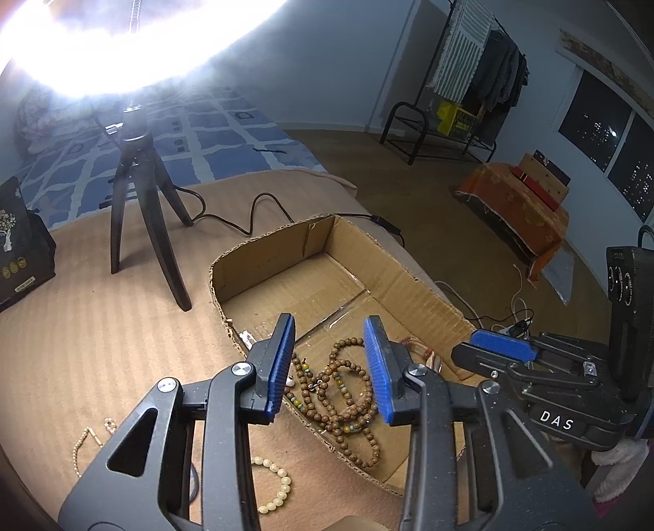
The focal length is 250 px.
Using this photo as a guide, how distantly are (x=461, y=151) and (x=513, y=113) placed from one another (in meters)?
0.820

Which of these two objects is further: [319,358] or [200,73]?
[200,73]

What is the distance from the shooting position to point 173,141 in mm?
491

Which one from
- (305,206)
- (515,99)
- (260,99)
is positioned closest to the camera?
(305,206)

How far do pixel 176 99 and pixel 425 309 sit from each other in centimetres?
98.9

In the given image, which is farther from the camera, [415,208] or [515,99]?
[515,99]

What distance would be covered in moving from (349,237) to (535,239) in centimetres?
136.3

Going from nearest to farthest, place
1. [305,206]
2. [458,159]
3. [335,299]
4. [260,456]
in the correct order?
[260,456] < [335,299] < [305,206] < [458,159]

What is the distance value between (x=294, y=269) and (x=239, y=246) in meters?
0.088

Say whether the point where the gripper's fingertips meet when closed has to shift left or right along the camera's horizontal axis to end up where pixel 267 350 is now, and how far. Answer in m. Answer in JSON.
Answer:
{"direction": "left", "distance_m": 0.023}

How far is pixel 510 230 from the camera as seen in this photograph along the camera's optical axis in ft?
3.896

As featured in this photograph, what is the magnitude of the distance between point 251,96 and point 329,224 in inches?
53.59

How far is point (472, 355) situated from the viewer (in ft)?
0.462

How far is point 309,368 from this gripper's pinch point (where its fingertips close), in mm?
104

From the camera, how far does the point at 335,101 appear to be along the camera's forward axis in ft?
4.994

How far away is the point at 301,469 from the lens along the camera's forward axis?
0.154 m

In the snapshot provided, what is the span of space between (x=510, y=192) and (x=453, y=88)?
0.897m

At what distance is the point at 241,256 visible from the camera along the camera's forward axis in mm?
227

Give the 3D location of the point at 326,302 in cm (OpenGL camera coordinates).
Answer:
(-0.1, -4.9, -27.0)

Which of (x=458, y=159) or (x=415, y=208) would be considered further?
(x=458, y=159)

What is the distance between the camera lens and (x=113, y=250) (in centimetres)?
21.2

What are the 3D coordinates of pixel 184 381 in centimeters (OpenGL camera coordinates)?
(-12.9, -11.1, -18.0)

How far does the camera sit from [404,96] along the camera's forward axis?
172.0cm

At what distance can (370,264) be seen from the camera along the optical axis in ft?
0.933

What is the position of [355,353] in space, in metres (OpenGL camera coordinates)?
(0.028, -0.096, -0.240)

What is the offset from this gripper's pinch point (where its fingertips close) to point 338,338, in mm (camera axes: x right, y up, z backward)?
(11, -47, -117)

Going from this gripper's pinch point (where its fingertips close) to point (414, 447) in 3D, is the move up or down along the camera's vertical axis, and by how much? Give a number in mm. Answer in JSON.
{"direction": "down", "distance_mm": 17}
